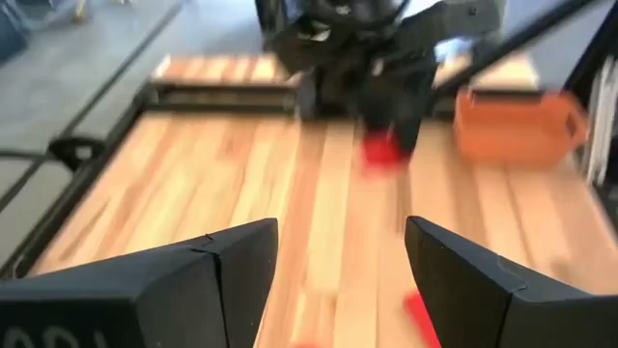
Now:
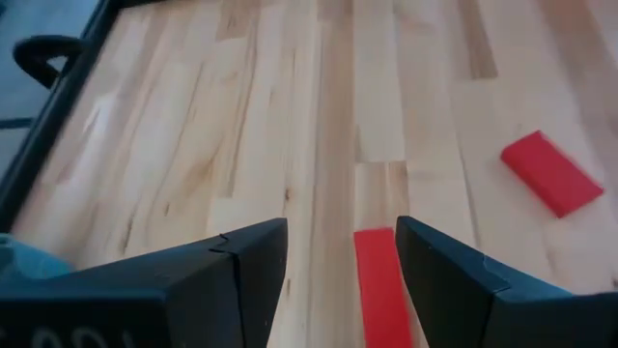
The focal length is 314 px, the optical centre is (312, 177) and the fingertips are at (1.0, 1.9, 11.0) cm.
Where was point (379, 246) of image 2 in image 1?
out of view
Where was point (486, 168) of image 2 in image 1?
[393, 314]
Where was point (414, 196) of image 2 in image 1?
[338, 327]
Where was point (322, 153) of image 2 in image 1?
[277, 274]
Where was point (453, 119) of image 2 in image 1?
[377, 266]
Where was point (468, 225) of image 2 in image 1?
out of view
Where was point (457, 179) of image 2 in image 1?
[370, 319]
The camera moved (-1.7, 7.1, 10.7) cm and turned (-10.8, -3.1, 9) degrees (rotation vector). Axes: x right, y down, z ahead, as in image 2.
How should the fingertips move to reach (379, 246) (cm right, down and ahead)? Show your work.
In image 1: out of view, so can't triangulate
Depth by eye ≈ 22.7 cm
Right of the camera = (x − centre x) × depth ÷ focal length = (379 − 312) × 22.7 ÷ 314 = 4.8 cm
Down from the camera = (y − centre y) × depth ÷ focal length = (246 − 177) × 22.7 ÷ 314 = 5.0 cm
Offset = (right, down, depth) − fingertips = (4.8, 5.0, 22.7) − (1.0, 1.9, 11.0) = (3.8, 3.1, 11.7) cm
Between the fingers? no
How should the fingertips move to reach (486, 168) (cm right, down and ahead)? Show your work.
In image 1: (393, 314)
Lens distortion: small
Corrected for the turn = (393, 314) rotated by (10.8, 3.1, -9) degrees = (421, 235)
Parallax in y = 235 − 168 = 67 px
Pixels from centre = 235 − 177 = 58 px
Depth = (focal length × move down − pixels from centre × move ahead) ÷ parallax = (314 × 7.1 − 58 × 10.7) ÷ 67 = (2229.4 − 620.6) ÷ 67 = 1608.8 ÷ 67 = 24.0 cm
Right of the camera = (x − centre x) × depth ÷ focal length = (486 − 312) × 24.0 ÷ 314 = 13.3 cm
Down from the camera = (y − centre y) × depth ÷ focal length = (168 − 177) × 24.0 ÷ 314 = -0.7 cm
Offset = (right, down, depth) − fingertips = (13.3, -0.7, 24.0) − (1.0, 1.9, 11.0) = (12.3, -2.6, 13.0) cm
Between the fingers? no
